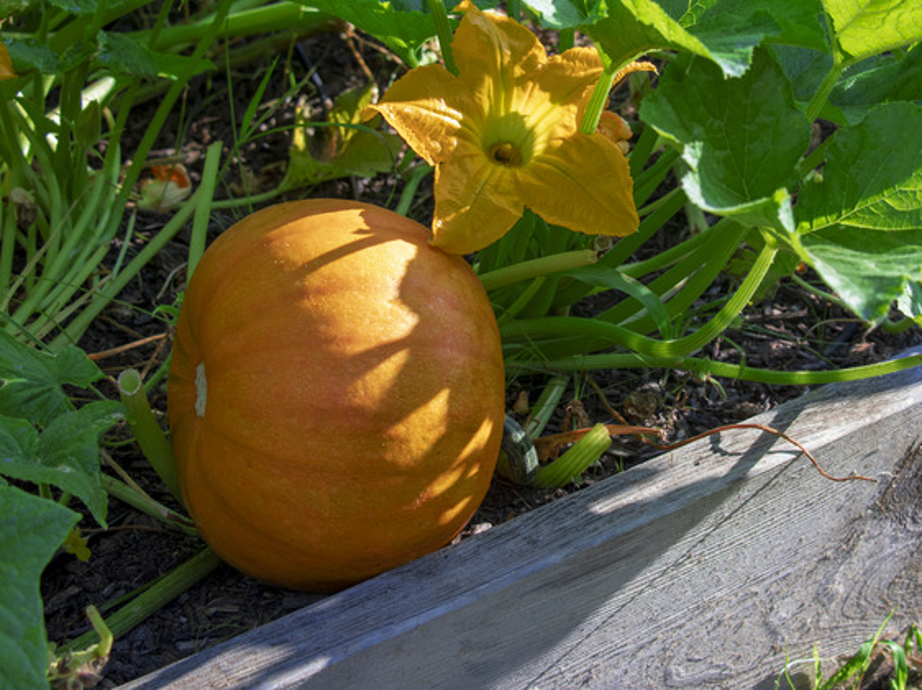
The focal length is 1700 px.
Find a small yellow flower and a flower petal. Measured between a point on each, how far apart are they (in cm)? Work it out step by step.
Small yellow flower: pixel (512, 136), depth: about 106.4 cm
Flower petal: pixel (581, 186), depth: about 104.1 cm
Gap across the image: about 5.4 cm
Depth gap = 106.4 - 104.1 = 2.3 cm
Distance = sqrt(gap across the image^2 + depth gap^2) = sqrt(5.4^2 + 2.3^2) = 5.9 cm
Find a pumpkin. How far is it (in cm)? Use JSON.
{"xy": [333, 394], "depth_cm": 99.5}
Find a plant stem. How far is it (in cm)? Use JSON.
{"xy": [724, 366], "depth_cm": 114.9}
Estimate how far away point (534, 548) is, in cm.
105.5
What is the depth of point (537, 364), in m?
1.213
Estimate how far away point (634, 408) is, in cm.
122.7
